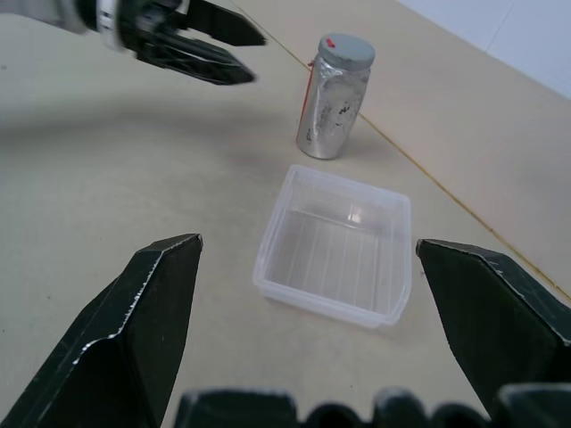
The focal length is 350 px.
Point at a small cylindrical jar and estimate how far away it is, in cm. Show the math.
Location: (345, 57)
Edges: (318, 157), (350, 35)
Size in pixels = √((350 − 318)² + (157 − 35)²) = 126 px
Physical size ≈ 11.3 cm
Distance from the camera = focal length × physical size ÷ size in pixels = 350 × 11.3 ÷ 126 = 31.4 cm
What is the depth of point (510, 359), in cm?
6.7
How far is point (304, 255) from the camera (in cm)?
27.7
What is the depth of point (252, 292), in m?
0.247
